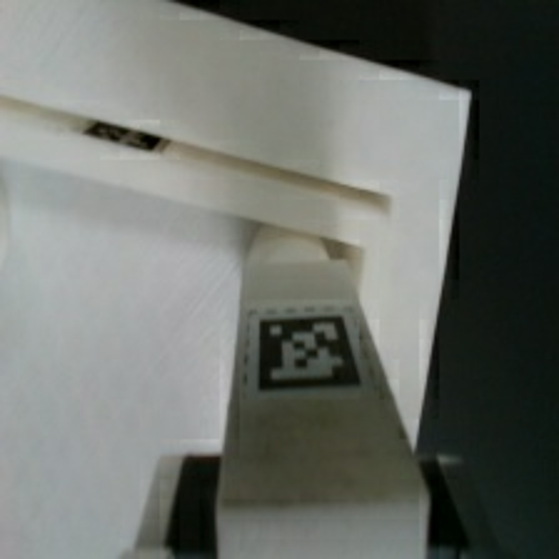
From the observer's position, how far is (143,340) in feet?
0.488

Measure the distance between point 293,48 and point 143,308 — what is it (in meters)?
0.078

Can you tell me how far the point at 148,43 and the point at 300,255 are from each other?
0.181ft

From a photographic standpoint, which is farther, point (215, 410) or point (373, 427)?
point (215, 410)

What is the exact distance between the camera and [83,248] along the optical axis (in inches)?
5.51

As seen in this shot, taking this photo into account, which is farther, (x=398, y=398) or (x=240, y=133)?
(x=398, y=398)

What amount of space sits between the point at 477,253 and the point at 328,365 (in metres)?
0.103

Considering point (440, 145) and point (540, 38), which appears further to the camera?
point (540, 38)

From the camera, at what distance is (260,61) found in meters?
0.111

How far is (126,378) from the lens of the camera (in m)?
0.151

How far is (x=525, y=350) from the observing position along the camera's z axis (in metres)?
0.166

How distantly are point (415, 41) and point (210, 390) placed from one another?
0.345 feet

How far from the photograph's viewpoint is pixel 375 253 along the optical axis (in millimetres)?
124

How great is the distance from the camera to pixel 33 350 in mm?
145

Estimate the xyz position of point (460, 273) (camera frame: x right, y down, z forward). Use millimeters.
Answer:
(70, 0, 157)

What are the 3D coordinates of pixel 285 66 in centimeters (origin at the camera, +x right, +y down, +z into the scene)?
(0.1, -3.3, 11.2)

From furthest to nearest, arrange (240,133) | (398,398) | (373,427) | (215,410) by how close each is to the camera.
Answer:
1. (215,410)
2. (398,398)
3. (240,133)
4. (373,427)

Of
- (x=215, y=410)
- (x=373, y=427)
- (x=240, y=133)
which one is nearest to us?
(x=373, y=427)

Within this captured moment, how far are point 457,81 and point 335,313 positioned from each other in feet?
0.276

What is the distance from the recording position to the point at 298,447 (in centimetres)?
6.6

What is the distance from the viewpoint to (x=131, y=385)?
5.97 inches

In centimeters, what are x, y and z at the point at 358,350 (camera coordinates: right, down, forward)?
(1.6, 0.9, 8.3)

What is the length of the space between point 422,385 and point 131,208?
0.107m
